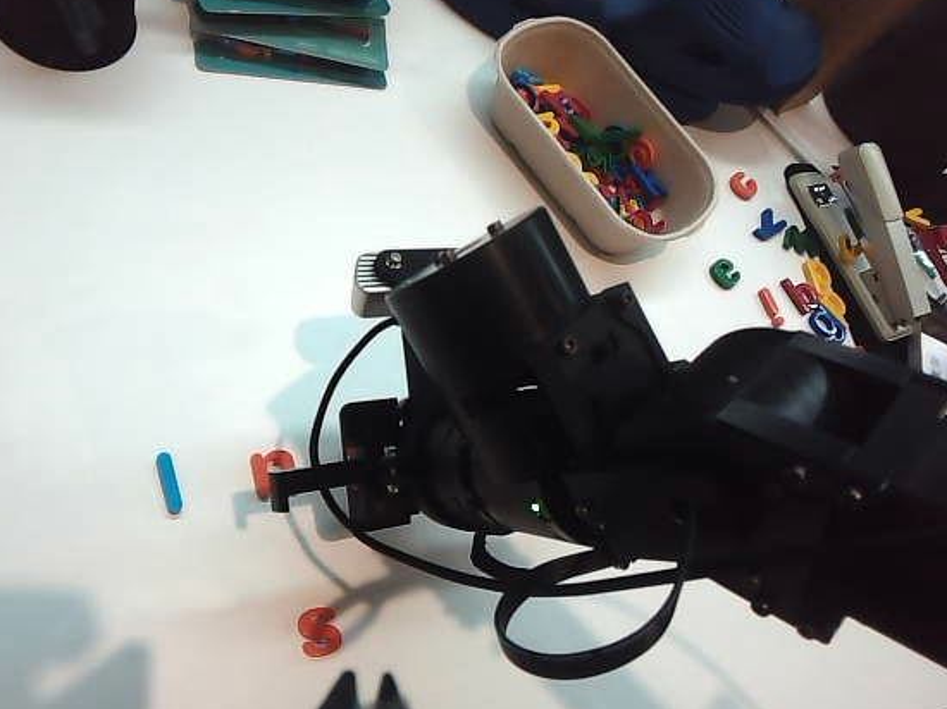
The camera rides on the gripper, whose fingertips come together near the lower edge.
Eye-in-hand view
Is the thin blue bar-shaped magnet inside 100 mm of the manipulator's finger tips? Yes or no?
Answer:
no
